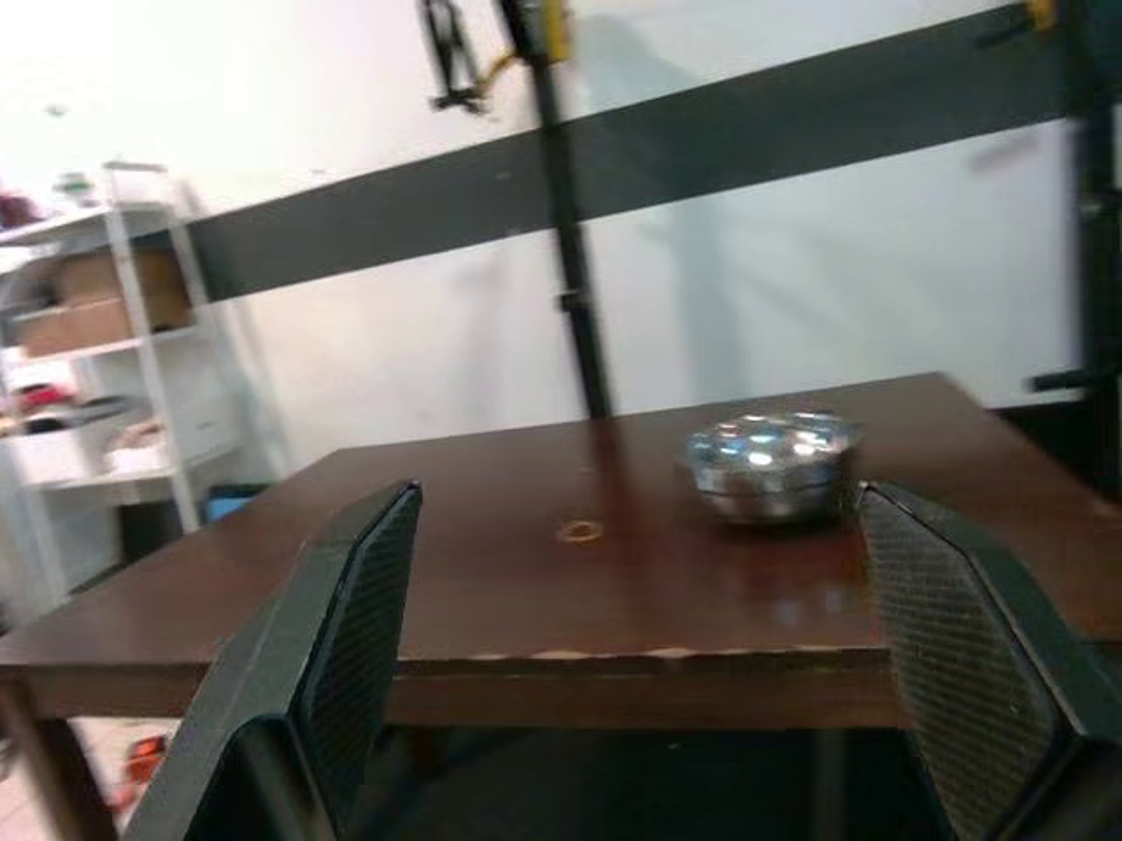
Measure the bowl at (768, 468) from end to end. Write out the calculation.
Actual size: about 13.4 cm
Edges: (688, 468), (856, 468)
Apparent size = 856 - 688 = 168 px
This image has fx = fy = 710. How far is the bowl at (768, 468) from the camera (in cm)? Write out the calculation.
Distance from the camera = focal length * actual size / apparent size = 710 * 13.4 / 168 = 56.6 cm
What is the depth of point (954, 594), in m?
0.08
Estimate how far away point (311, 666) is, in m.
0.07
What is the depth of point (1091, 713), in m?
0.07
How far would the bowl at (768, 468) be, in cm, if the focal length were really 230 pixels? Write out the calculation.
Distance from the camera = focal length * actual size / apparent size = 230 * 13.4 / 168 = 18.3 cm
